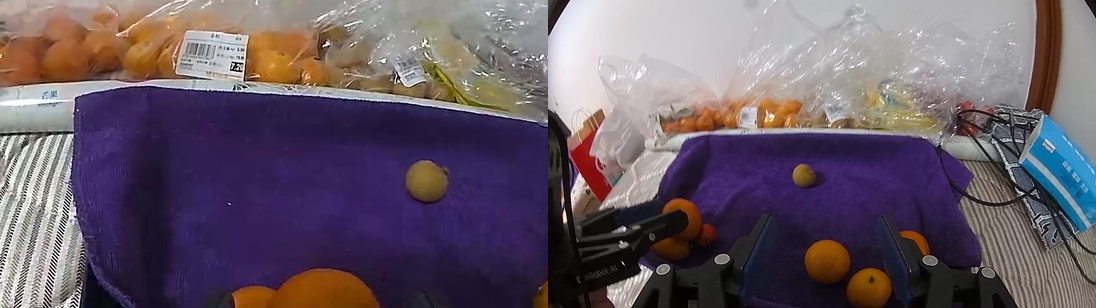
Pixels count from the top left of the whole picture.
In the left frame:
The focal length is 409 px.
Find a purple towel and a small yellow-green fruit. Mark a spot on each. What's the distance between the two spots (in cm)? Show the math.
Purple towel: at (299, 184), depth ≈ 23.5 cm
Small yellow-green fruit: at (426, 181), depth ≈ 24.6 cm
Gap in the image plane ≈ 7.7 cm
Depth gap = 24.6 − 23.5 = 1.1 cm
Distance = √(gap in the image plane² + depth gap²) = √(7.7² + 1.1²) = 7.8 cm
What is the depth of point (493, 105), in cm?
30.9
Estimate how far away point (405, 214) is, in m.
0.237
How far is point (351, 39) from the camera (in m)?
0.321
